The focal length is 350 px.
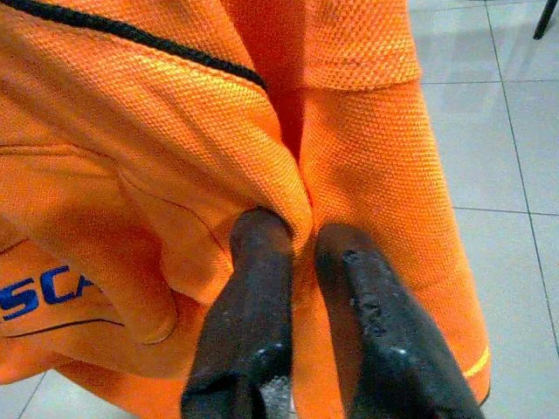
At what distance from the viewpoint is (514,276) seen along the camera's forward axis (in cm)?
75.2

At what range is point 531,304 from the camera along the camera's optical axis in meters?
0.714

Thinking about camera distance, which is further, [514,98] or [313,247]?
[514,98]

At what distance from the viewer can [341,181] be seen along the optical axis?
0.307 ft

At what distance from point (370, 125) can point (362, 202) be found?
2.2 centimetres

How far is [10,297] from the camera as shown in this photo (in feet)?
0.566

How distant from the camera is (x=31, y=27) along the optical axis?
69mm

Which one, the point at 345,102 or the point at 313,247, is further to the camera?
the point at 313,247

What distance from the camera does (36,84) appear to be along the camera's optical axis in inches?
3.28

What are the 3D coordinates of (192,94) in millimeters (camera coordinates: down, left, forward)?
(-24, 19, 75)

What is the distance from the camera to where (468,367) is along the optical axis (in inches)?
4.60

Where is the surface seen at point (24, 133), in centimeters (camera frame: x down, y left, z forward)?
(-2.3, 8.0, 10.8)

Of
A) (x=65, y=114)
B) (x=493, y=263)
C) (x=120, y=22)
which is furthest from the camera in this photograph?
(x=493, y=263)

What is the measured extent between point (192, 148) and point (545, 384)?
81.7cm

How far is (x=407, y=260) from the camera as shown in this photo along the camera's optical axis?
98 mm

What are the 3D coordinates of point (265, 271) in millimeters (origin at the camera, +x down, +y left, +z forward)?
(13, 3, 69)

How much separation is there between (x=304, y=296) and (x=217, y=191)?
0.136 feet

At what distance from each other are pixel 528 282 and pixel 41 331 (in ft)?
2.819

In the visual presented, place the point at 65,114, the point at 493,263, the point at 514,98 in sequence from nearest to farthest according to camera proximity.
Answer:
1. the point at 65,114
2. the point at 493,263
3. the point at 514,98

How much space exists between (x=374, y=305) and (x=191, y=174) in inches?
2.38

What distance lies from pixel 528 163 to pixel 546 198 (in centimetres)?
10.6

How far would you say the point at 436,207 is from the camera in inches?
3.65
